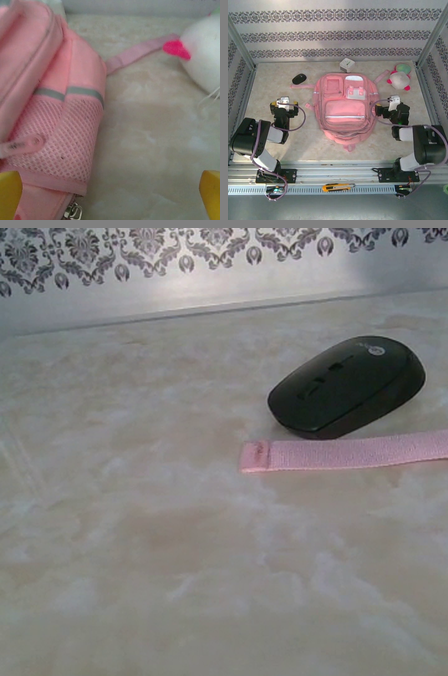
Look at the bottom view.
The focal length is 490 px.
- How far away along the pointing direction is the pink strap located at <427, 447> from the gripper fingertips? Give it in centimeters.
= 17.2
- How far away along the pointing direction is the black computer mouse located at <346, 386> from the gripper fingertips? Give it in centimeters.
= 20.4
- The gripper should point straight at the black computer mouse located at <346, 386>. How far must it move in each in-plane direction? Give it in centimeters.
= right: 8.0, then up: 0.3
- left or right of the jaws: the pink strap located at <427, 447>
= right
